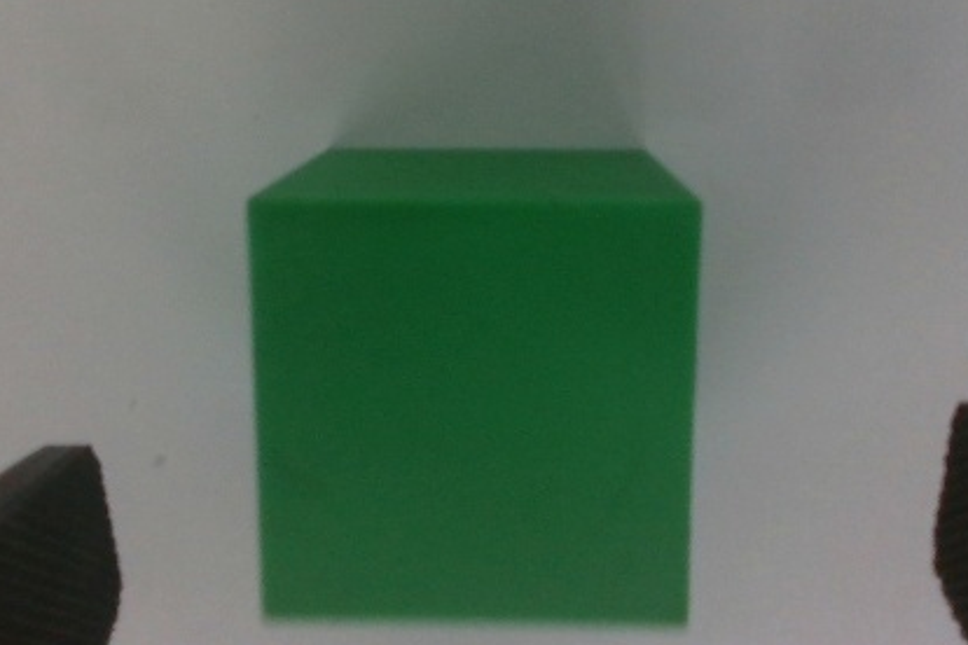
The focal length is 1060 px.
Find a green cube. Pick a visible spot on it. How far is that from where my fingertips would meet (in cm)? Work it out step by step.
Where the fingertips would meet: at (511, 521), depth ≈ 11.9 cm
Green cube: at (473, 276), depth ≈ 11.6 cm
Forward = object depth − fingertip depth = 11.6 − 11.9 = -0.3 cm
Right of the fingertips ≈ -0.4 cm
Down from the fingertips ≈ -2.8 cm
Total distance = √(forward² + right² + down²) = √((-0.3)² + (-0.4)² + (-2.8)²) = 2.8 cm
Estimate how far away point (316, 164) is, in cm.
15.5
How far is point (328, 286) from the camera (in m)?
0.117
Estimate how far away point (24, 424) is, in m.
0.173
